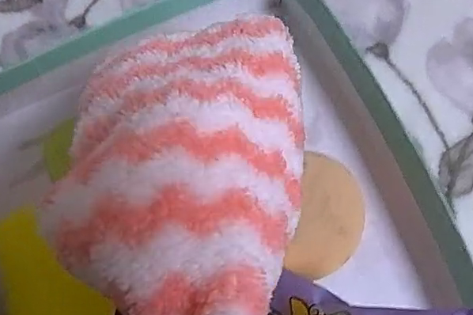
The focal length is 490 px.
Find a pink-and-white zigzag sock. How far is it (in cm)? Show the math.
Pixel: (172, 210)
Endpoints: (43, 231), (282, 265)
Apparent size = √((282 - 43)² + (265 - 231)²) = 241 px
True size ≈ 5.3 cm
Depth = focal length × true size / apparent size = 490 × 5.3 / 241 = 10.8 cm
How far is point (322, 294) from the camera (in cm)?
13.1
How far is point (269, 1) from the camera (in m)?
0.225
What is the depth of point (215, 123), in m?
0.109
